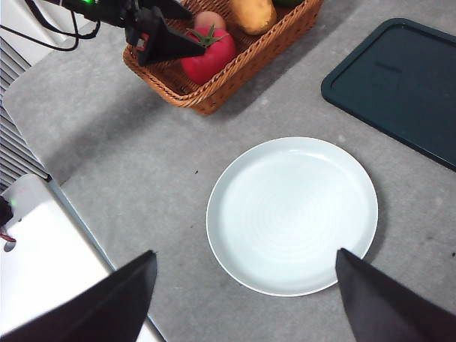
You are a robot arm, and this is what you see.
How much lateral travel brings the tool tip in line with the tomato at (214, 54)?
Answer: 4.4 centimetres left
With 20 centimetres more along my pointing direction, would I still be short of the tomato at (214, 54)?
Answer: Yep
